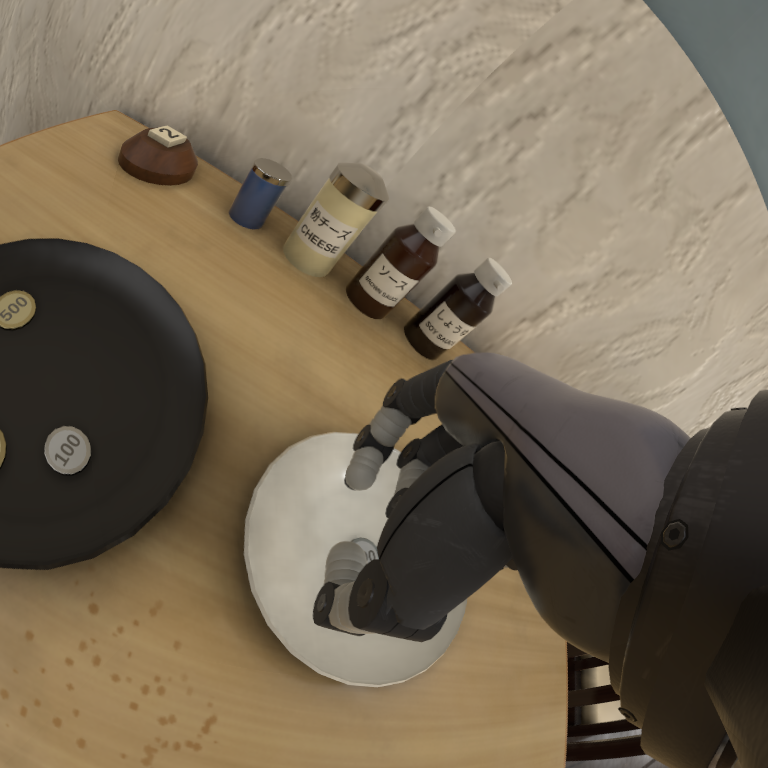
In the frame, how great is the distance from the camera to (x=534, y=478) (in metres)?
0.06

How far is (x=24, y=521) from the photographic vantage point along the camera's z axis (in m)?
0.09

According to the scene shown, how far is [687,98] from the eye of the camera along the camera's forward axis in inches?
8.17

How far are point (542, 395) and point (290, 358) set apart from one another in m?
0.20

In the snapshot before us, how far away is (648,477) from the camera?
4.5 cm

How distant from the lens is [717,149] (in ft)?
0.76

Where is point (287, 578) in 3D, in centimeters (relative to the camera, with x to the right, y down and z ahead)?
(-4.4, 9.0, 15.4)

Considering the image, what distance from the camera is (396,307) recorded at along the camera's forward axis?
38.3 centimetres

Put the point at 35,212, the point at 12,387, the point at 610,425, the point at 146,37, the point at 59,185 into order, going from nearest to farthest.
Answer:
the point at 610,425 → the point at 12,387 → the point at 35,212 → the point at 59,185 → the point at 146,37

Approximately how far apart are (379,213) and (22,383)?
34.1 cm

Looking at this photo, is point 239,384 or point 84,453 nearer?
point 84,453

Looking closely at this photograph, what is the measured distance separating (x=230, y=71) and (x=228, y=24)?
0.179 feet

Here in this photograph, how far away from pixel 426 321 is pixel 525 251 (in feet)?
0.46

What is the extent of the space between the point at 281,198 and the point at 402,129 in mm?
146

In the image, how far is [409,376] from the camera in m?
0.33

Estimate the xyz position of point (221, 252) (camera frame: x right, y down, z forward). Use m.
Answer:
(-0.126, -0.102, 0.262)

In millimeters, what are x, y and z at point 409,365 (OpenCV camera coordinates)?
(23, -17, 337)

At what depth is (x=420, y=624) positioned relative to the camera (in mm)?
81

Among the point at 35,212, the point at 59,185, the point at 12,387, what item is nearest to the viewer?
the point at 12,387

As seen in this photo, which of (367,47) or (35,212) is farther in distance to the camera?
(367,47)

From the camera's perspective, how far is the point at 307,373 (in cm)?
25.3

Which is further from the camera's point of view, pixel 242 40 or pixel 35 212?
pixel 242 40

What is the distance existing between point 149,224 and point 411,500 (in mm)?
275
